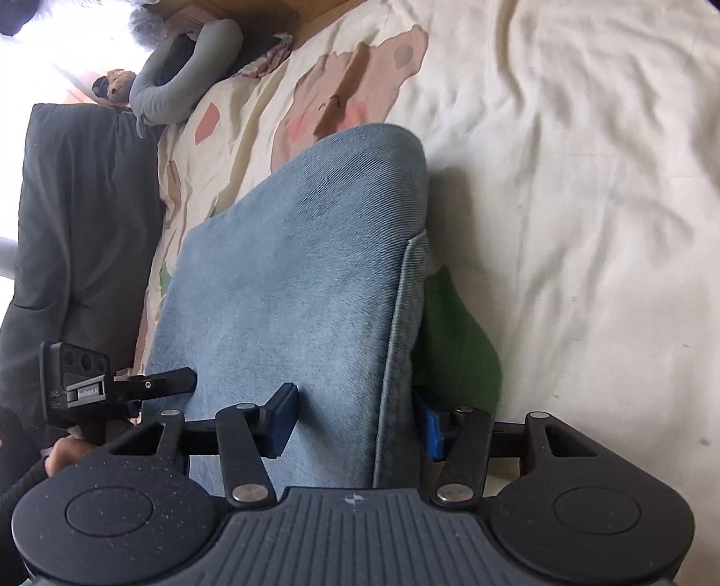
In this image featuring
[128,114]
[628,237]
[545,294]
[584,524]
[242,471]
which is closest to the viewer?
[584,524]

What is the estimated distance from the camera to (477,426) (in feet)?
0.26

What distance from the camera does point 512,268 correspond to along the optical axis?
0.14 metres

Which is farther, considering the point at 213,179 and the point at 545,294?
the point at 213,179

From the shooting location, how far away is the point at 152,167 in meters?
0.63

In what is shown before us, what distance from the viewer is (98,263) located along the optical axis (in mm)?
613

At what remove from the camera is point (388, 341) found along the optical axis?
0.11 m

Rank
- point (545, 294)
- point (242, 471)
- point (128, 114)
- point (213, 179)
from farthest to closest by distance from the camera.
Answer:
point (128, 114), point (213, 179), point (545, 294), point (242, 471)

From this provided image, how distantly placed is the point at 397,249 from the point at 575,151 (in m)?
0.10

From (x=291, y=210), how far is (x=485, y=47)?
17.0 centimetres

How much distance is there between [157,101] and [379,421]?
0.70m

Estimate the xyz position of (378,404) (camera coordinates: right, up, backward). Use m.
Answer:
(0.006, -0.035, -0.106)

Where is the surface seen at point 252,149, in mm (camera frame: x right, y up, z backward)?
(-139, 187, -408)

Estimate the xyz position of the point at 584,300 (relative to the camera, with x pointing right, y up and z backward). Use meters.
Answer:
(0.089, -0.002, -0.117)

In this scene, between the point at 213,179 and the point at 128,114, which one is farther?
the point at 128,114

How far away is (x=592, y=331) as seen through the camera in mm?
111

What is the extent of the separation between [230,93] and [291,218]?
0.47 m

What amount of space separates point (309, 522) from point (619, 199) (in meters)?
0.15

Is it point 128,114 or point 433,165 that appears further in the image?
point 128,114

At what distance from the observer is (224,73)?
0.52 m

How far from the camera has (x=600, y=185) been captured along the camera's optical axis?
0.387 feet

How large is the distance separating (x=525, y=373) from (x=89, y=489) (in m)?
0.15

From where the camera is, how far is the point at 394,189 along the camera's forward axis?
0.13 metres
